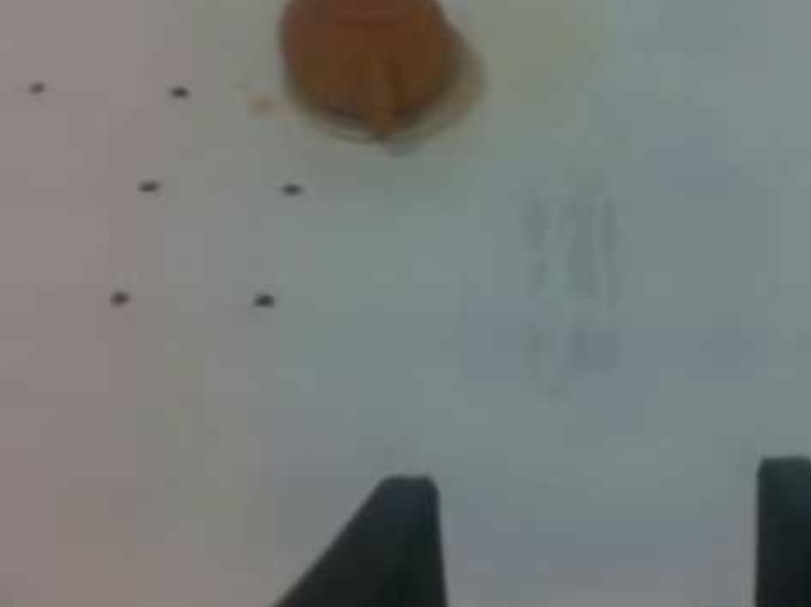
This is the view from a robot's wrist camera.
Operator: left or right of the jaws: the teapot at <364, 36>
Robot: Left.
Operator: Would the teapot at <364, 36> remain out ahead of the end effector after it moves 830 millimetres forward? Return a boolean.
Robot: False
